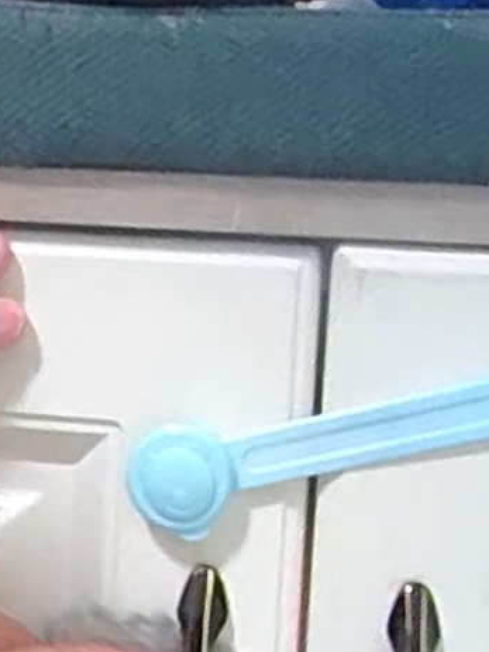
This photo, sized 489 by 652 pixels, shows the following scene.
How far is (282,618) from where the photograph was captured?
0.31m

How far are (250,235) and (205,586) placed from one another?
11.2 centimetres

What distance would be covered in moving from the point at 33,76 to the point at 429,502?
7.04 inches

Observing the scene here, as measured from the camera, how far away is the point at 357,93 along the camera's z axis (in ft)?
0.94

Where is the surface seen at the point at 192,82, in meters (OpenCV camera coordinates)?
(-0.016, -0.073, 0.291)

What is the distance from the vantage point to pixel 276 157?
0.29m

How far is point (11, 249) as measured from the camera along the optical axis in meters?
0.31

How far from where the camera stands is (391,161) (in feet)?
0.95

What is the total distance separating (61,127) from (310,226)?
0.08 metres

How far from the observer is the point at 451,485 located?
29.9 cm

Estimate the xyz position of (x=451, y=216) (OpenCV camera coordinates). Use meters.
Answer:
(0.062, -0.033, 0.295)

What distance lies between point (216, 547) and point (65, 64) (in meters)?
0.16

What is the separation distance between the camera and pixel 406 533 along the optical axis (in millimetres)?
302

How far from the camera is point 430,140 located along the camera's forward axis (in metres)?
0.29

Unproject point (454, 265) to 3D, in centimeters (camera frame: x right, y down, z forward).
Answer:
(6.3, -1.8, 29.5)

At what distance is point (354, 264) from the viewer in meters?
0.30

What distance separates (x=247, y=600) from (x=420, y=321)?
0.10 m

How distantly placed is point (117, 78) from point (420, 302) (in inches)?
4.51
